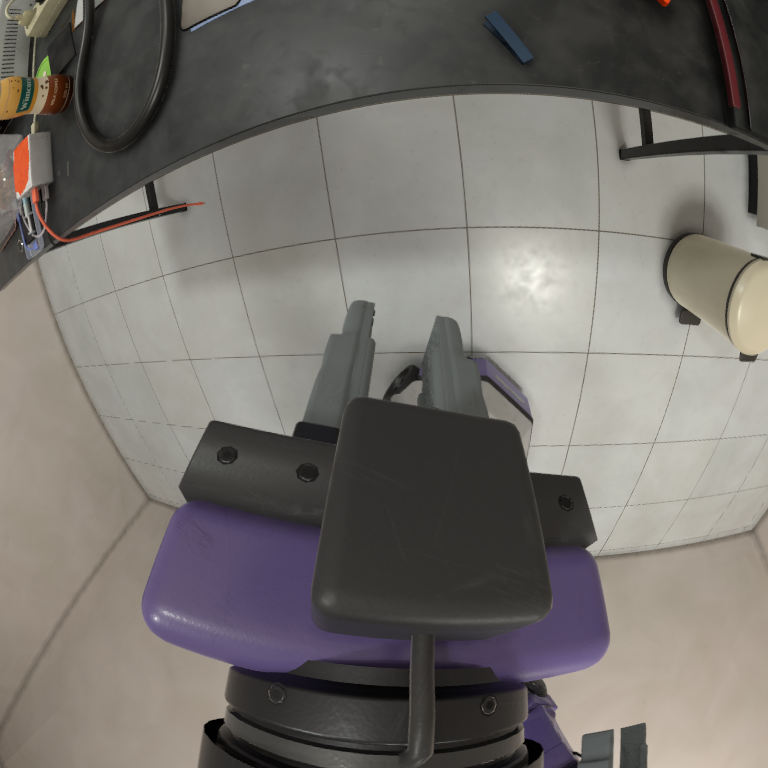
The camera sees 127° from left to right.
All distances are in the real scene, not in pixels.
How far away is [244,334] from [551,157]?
3.935ft

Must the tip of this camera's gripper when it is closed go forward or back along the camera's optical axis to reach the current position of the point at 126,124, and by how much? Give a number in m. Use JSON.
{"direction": "forward", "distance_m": 0.064}

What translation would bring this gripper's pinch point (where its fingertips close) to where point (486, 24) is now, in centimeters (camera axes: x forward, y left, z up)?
(-1.5, -6.6, 23.3)

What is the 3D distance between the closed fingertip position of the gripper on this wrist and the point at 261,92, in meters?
0.25

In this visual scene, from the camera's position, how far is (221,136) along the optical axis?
225 millimetres

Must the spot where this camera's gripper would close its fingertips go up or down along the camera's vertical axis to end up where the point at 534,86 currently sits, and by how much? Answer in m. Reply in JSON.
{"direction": "up", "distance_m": 0.191}

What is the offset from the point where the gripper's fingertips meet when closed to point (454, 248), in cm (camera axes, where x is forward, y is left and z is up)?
(77.5, -19.6, 36.8)

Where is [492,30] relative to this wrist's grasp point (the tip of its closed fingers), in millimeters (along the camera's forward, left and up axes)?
(-13, -70, 228)

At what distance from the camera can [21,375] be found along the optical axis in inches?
50.07

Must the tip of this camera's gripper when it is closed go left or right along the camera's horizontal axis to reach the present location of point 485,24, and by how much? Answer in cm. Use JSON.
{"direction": "right", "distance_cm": 6.5}

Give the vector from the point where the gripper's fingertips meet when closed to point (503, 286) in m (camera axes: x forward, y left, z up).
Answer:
(0.799, -0.347, 0.266)

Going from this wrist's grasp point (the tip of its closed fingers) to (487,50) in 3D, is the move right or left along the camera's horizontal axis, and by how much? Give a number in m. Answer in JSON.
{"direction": "right", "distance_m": 0.067}

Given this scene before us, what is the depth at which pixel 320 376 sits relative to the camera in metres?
0.10

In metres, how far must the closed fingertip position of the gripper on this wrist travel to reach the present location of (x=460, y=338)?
0.03

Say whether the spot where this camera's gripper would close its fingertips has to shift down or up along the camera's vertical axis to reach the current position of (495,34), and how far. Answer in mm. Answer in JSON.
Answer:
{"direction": "up", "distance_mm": 225}

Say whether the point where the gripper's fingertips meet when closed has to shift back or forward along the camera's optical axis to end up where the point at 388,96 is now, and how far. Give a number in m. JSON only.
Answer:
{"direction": "forward", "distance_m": 0.041}

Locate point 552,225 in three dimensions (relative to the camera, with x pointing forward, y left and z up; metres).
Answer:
(0.826, -0.476, 0.447)

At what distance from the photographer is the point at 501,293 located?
0.97m
